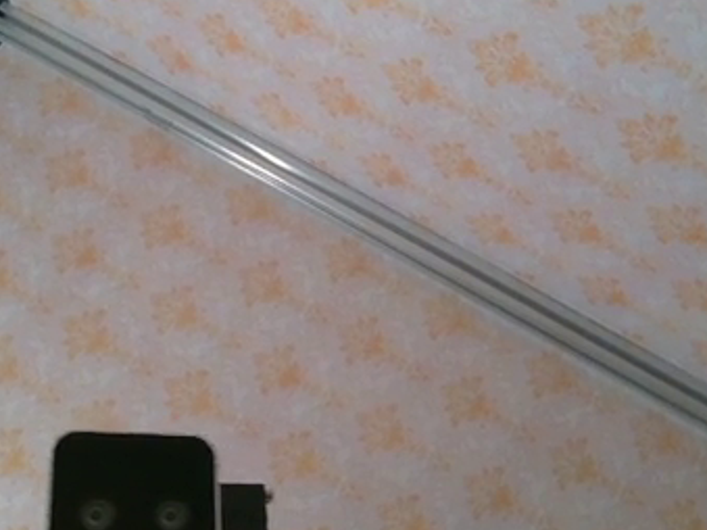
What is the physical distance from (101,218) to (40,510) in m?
0.308

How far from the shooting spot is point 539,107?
2.115 feet

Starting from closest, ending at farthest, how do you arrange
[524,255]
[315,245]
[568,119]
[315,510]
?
[568,119] → [315,510] → [524,255] → [315,245]

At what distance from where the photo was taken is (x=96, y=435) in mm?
200

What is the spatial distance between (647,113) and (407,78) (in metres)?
0.194

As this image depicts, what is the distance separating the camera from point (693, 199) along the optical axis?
0.641 meters

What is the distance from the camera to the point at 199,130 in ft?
2.927

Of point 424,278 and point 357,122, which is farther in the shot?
point 424,278

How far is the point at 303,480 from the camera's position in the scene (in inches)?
30.71

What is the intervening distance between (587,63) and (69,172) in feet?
1.806

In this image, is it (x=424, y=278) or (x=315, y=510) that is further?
(x=424, y=278)

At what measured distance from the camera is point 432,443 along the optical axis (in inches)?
31.97

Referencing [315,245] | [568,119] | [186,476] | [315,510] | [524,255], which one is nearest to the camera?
[186,476]

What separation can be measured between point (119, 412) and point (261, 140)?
32.3cm

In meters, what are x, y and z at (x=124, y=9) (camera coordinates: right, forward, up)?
(-0.228, 0.819, 0.251)

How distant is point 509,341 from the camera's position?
0.865 m

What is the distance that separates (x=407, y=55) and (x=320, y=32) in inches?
3.25

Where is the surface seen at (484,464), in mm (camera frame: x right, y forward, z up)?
(131, 811, -200)

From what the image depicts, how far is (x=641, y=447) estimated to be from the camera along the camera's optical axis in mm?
839

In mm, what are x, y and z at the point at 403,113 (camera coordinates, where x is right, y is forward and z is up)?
(43, 735, 131)

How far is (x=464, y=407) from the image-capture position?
2.724ft

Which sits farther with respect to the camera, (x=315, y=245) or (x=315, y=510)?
(x=315, y=245)

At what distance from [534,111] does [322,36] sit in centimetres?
18.9
